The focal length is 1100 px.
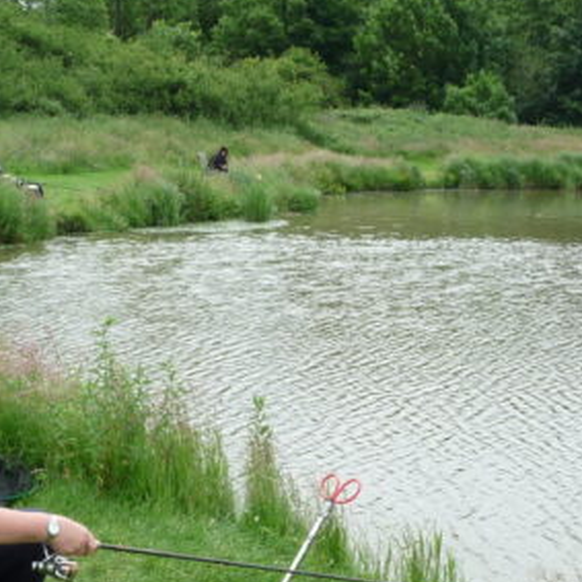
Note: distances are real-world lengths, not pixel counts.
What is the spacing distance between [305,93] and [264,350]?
112 ft

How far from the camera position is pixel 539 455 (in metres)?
9.57

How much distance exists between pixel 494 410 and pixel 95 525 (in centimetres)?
552

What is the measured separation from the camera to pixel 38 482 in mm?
7217

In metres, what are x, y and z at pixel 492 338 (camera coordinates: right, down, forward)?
(2.72, 0.63, 14.61)

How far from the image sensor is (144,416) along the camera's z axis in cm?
804

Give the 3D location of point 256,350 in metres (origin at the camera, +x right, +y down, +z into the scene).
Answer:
(-0.42, 0.74, 13.52)

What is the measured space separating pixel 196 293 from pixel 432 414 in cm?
720

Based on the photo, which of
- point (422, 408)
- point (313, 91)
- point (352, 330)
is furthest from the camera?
point (313, 91)

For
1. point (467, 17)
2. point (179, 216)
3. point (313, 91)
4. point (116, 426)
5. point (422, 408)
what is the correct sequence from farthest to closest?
point (467, 17), point (313, 91), point (179, 216), point (422, 408), point (116, 426)

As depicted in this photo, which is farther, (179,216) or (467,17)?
(467,17)

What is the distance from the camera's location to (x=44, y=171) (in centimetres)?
3021

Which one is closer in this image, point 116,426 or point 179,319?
point 116,426

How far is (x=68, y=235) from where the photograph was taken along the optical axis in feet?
78.2

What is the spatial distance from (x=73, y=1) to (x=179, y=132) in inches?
1099

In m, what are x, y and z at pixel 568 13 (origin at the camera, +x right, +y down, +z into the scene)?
(18.00, -18.00, 70.93)

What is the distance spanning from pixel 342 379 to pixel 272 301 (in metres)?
4.84

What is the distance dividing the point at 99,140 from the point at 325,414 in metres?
23.9

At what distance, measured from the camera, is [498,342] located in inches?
565

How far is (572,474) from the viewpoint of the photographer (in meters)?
9.09

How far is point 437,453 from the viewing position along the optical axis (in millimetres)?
9639

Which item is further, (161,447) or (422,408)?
(422,408)

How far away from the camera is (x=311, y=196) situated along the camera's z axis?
31.2m
